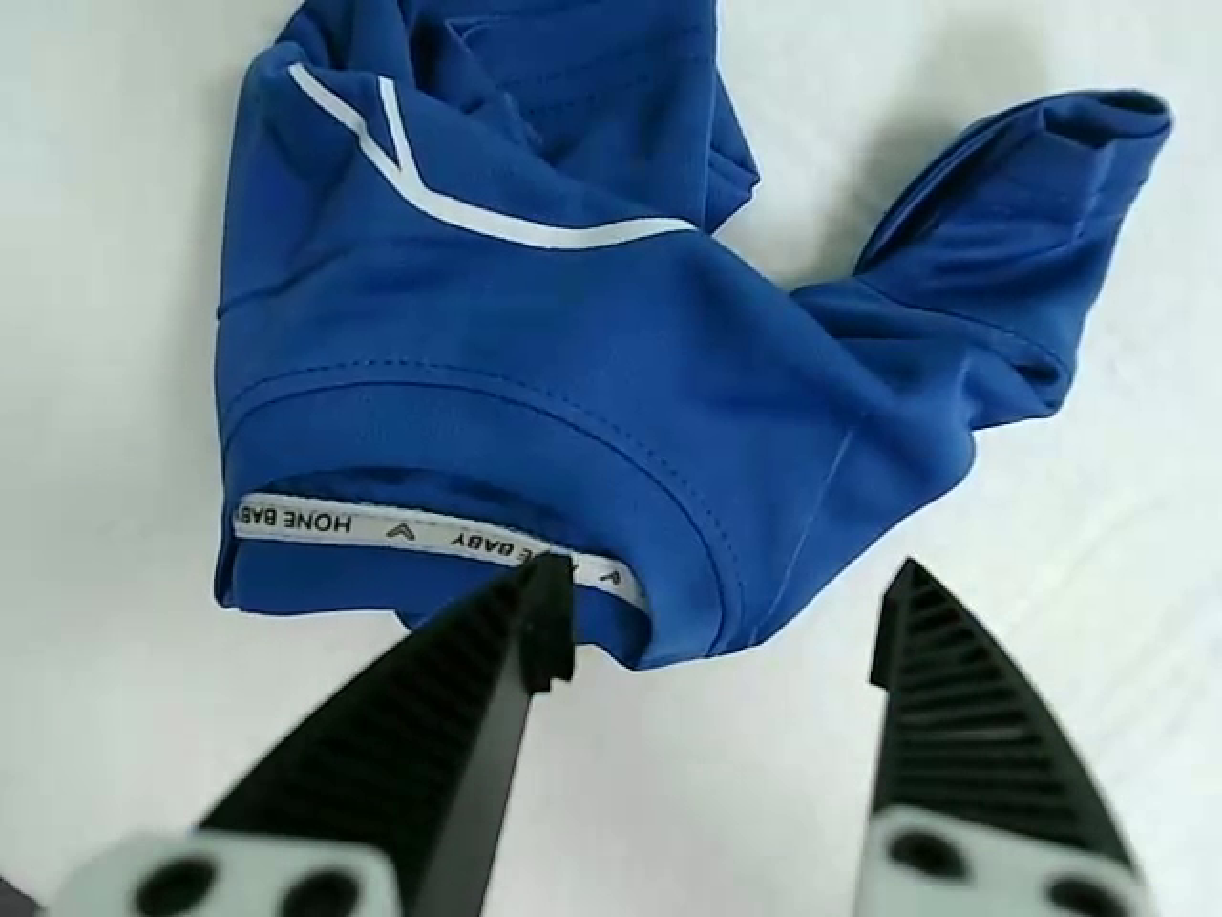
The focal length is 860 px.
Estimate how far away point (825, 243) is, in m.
0.20
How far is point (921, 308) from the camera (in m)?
0.18
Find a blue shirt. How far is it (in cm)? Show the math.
Pixel: (575, 365)
Opposite edges: (221, 268), (1065, 393)
Apparent span = √((1065 - 221)² + (393 - 268)²) = 853 px
Physical span ≈ 17.9 cm
Depth = focal length · physical span / apparent span = 860 · 17.9 / 853 = 18.0 cm
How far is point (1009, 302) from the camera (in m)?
0.17
